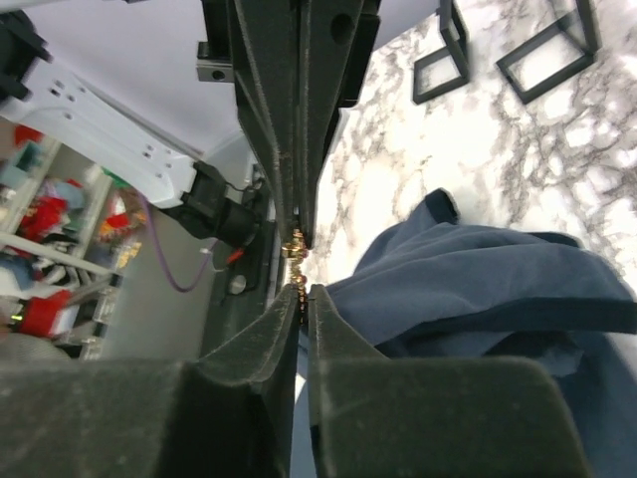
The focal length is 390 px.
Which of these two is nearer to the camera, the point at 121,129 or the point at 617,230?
the point at 617,230

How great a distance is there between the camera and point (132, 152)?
43.9 centimetres

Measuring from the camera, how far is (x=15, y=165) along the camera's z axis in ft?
6.073

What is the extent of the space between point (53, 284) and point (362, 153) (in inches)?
77.13

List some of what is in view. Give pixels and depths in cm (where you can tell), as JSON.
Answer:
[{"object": "gold brooch", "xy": [296, 245], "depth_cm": 15.3}, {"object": "garment", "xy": [478, 289]}]

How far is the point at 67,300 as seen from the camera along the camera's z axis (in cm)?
103.5

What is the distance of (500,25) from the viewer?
452 millimetres

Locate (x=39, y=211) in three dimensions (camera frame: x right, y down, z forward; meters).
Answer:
(-1.375, -0.144, 1.884)

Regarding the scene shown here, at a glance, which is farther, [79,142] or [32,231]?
[32,231]

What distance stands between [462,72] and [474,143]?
9.3 cm

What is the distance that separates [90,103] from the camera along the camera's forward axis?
401mm

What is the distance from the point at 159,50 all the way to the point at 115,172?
1.107 feet

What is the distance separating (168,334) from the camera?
0.663 m

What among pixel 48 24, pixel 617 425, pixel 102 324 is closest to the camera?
pixel 617 425

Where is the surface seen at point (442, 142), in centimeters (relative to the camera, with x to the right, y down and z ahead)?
(13.7, -11.1, 43.9)

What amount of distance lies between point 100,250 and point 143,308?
1638 mm

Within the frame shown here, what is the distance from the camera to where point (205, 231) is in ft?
1.778

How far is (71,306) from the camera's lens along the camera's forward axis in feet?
3.369
